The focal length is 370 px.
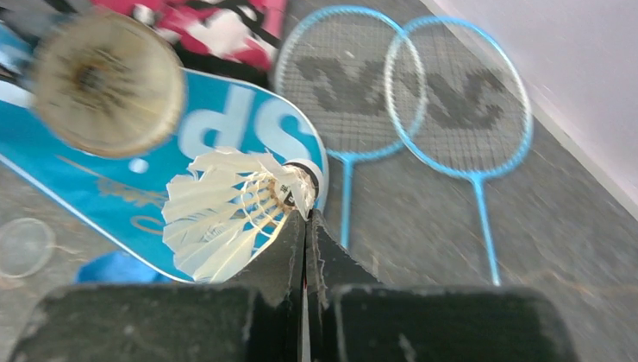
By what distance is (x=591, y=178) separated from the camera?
47.9 cm

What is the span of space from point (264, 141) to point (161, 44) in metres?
0.257

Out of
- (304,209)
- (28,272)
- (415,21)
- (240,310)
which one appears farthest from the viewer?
(415,21)

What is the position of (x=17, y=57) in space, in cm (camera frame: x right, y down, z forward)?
(-24.2, -9.9, 28.9)

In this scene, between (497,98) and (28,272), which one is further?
(497,98)

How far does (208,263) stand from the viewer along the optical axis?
0.154 meters

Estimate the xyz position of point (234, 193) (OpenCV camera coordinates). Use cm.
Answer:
(-3.6, 0.5, 15.9)

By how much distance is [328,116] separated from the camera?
47.9cm

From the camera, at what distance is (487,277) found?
1.415 ft

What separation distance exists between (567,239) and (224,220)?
17.75 inches

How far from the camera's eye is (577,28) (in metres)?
0.427

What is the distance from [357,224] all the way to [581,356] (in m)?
0.278

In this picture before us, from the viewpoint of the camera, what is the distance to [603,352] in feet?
1.354

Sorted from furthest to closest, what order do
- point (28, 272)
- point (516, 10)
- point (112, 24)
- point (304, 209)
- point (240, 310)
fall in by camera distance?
point (516, 10)
point (28, 272)
point (112, 24)
point (304, 209)
point (240, 310)

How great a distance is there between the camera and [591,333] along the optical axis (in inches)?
16.48

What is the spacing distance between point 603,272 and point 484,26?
1.150 feet

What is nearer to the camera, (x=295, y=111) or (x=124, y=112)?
(x=124, y=112)

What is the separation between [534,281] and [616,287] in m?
0.095

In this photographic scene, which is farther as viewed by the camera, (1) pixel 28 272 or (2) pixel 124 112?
(1) pixel 28 272

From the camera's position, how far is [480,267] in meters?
0.435

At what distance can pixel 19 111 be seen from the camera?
0.455 meters

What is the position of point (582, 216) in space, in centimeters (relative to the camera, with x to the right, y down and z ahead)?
(32.3, 4.3, 46.2)

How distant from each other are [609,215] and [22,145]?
721 mm
